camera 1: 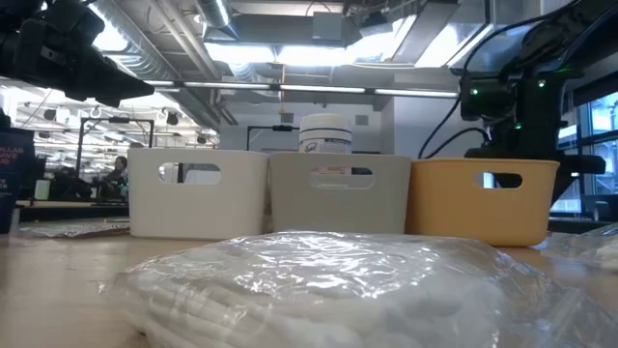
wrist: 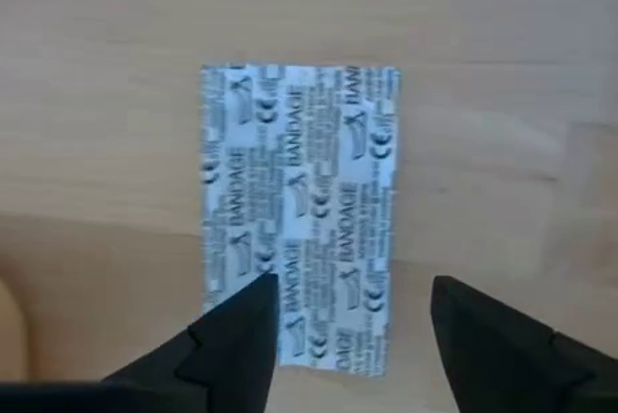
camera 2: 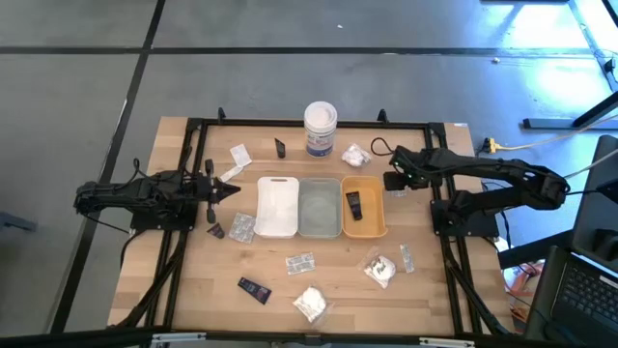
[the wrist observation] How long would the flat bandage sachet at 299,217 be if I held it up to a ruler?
Approx. 9.0 cm.

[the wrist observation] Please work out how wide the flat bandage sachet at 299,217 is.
Approx. 5.6 cm.

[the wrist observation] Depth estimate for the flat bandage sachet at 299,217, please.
Approx. 12.9 cm.

